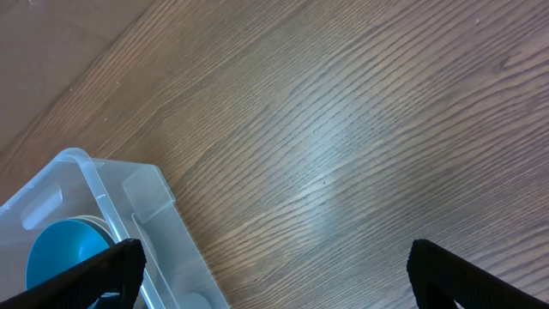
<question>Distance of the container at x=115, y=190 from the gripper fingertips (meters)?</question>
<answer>0.300</answer>
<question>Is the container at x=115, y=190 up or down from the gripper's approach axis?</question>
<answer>down</answer>
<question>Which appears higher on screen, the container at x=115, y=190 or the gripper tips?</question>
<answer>the container at x=115, y=190</answer>
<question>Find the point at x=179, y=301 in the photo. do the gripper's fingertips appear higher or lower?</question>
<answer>higher</answer>
